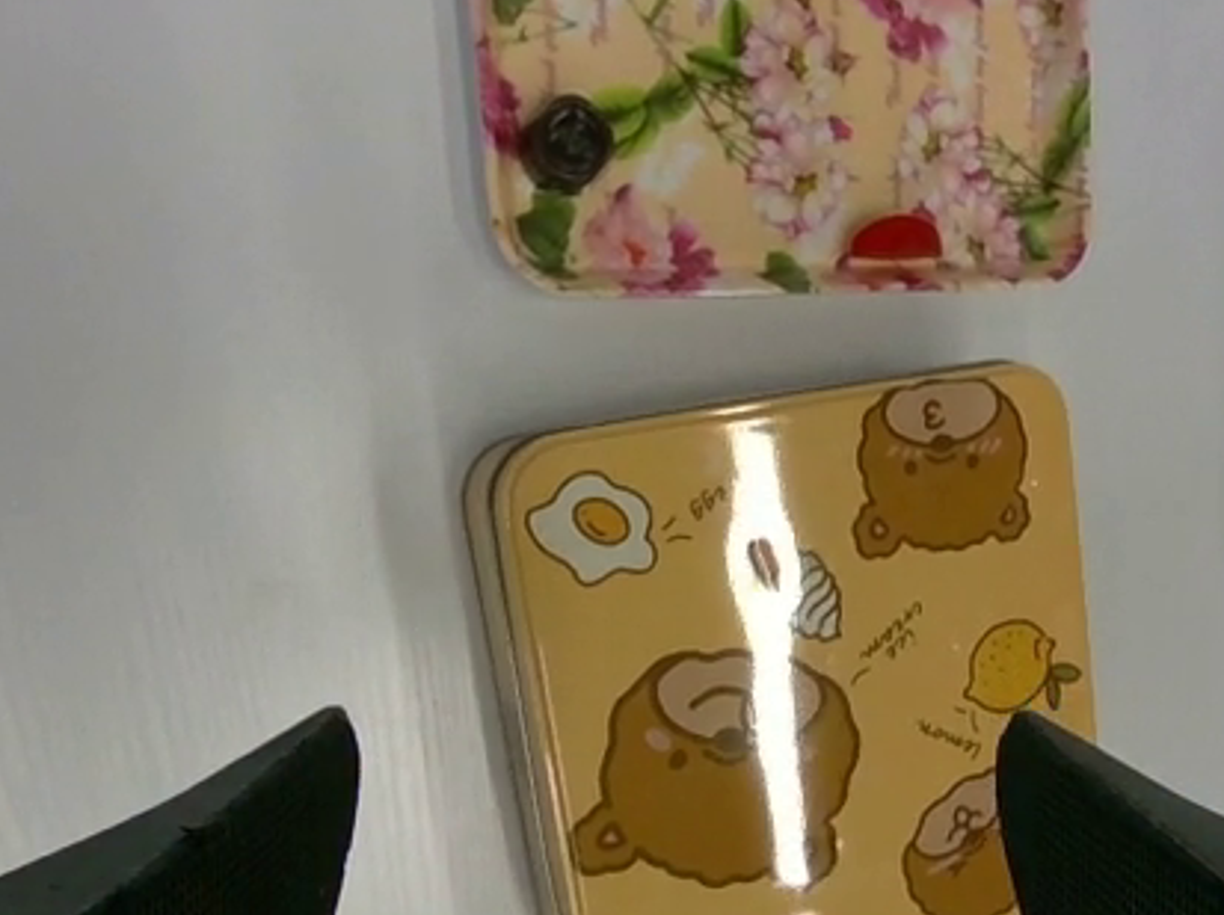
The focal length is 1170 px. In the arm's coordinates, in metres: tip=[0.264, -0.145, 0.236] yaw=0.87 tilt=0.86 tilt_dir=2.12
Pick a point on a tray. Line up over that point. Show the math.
Tray: pixel (754, 87)
Spot straight below the gripper: (430, 607)
Error right in the image: about 0.102 m
Error up in the image: about 0.165 m
Image right, in the arm's axes = (cos(yaw), sin(yaw)) = (cos(0.87), sin(0.87)) = (0.645, 0.764)
Image up, in the arm's axes = (-sin(yaw), cos(yaw)) = (-0.764, 0.645)
Move = error right * image right + error up * image up = 0.102 * (0.645, 0.764) + 0.165 * (-0.764, 0.645) = (-0.060, 0.184) m
Target = tip + move = (0.264, -0.145) + (-0.060, 0.184) = (0.204, 0.039) m
Length of the move = sqrt((-0.060)^2 + 0.184^2) = 0.194 m
Already lined up (within 0.02 m)? 0.194 >= 0.02, so no
